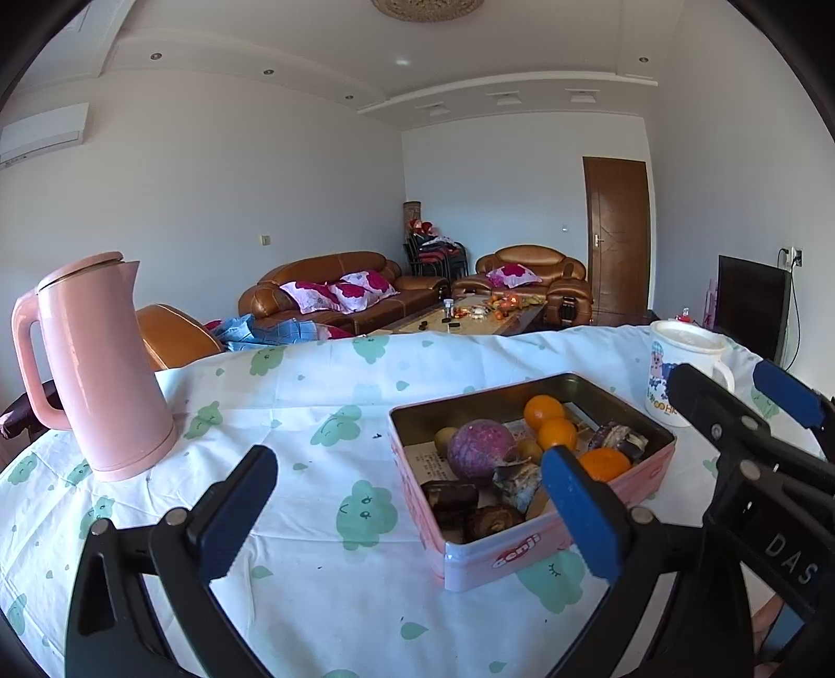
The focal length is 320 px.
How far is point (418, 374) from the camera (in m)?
0.359
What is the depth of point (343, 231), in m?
3.431
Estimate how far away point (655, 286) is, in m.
3.201
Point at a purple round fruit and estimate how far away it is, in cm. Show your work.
Location: (482, 443)
Opposite edges: (452, 470), (506, 428)
Size in the image = sqrt((506 - 452)^2 + (470 - 428)^2) = 68 px
True size ≈ 4.9 cm
Distance from the camera = focal length * true size / size in the image = 320 * 4.9 / 68 = 23.1 cm
